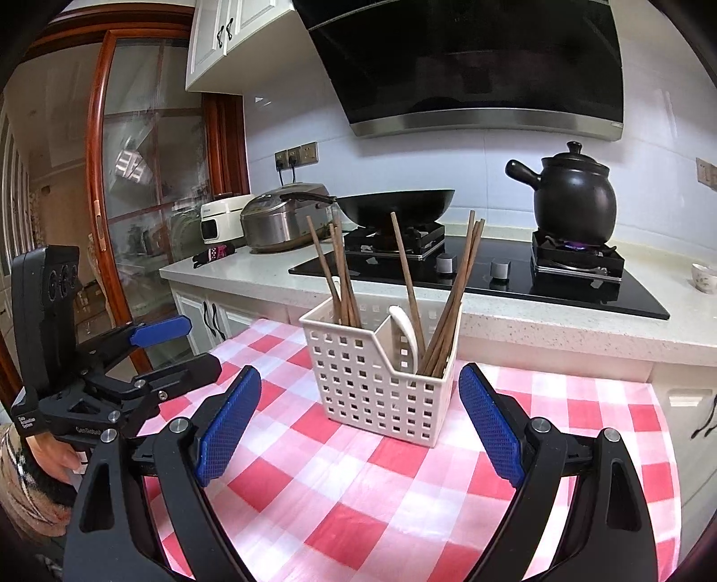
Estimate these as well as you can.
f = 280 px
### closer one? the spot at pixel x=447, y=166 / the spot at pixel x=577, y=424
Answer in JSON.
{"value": "spot at pixel x=577, y=424"}

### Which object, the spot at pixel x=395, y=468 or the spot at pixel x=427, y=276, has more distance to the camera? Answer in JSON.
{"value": "spot at pixel x=427, y=276"}

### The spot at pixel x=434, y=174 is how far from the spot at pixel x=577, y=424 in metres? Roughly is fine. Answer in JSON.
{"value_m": 0.85}

